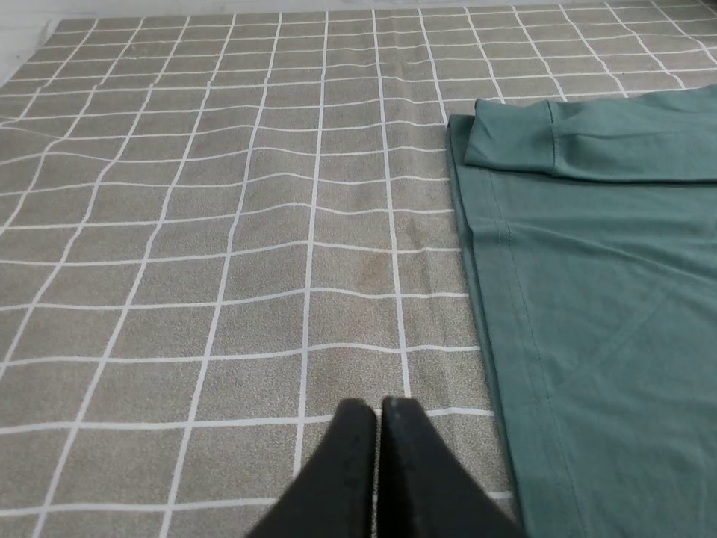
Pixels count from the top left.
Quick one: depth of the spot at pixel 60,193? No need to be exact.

0.44 m

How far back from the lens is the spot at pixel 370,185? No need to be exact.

0.43 m

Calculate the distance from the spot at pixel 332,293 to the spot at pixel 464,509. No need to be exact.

0.27 m

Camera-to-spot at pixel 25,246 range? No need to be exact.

0.40 m

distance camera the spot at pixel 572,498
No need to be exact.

0.25 m

